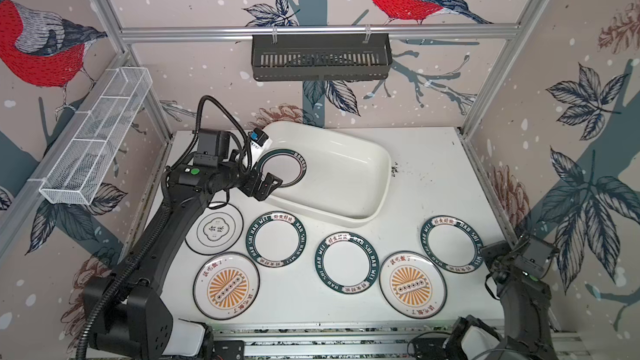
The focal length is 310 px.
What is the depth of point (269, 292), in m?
0.847
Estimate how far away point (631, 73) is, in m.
0.616
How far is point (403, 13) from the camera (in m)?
0.932
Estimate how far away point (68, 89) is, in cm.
77.9
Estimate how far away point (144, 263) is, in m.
0.440
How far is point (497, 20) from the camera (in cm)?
93.1
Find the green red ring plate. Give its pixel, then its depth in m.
(298, 157), 1.130 m
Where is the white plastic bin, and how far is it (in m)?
(347, 182), 1.066 m
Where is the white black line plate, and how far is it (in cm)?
(215, 230), 96.4 cm
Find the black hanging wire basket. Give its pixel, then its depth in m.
(274, 55), 0.962 m
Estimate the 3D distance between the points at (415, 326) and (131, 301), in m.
0.704
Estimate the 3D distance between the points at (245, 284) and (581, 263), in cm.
83.6
